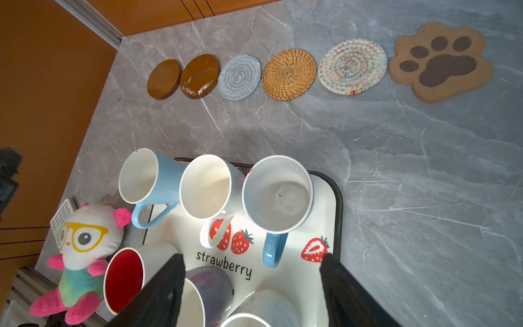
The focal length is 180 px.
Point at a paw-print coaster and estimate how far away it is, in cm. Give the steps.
Pixel: (438, 61)
Opposite edges: (425, 25), (452, 96)
Span in the image = √((452 - 425)² + (96 - 25)²) = 76 px
Actual span ≈ 12.1 cm
Depth = focal length · actual span / span in the image = 180 · 12.1 / 76 = 28.7 cm
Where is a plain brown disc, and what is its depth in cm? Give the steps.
Pixel: (164, 77)
Opposite edges: (151, 96), (178, 63)
Span in the image = √((178 - 151)² + (96 - 63)²) = 43 px
Actual span ≈ 10.7 cm
Depth = focal length · actual span / span in the image = 180 · 10.7 / 43 = 44.8 cm
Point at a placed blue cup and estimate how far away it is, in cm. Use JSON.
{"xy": [157, 177], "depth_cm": 27.3}
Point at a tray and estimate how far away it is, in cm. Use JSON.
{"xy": [295, 278], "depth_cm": 26.9}
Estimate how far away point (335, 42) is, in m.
0.349
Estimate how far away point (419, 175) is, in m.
0.253
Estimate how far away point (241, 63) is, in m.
0.410
